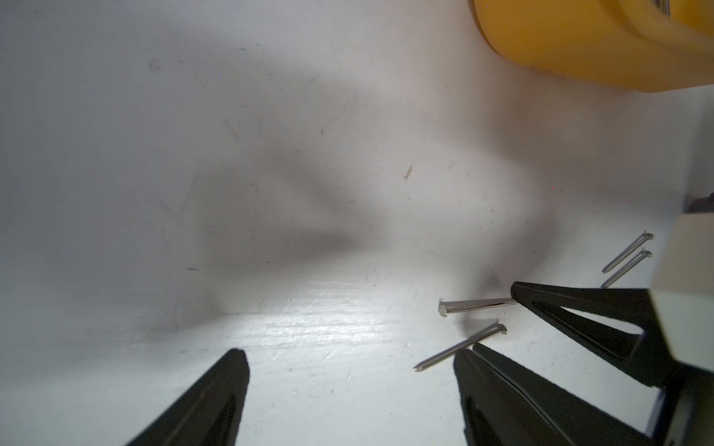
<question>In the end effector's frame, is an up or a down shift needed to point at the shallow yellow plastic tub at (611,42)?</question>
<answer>up</answer>
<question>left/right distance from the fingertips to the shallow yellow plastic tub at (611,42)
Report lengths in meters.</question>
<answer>right: 0.112 meters</answer>
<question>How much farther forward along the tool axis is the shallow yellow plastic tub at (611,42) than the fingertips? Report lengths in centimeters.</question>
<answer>6.7 centimeters</answer>
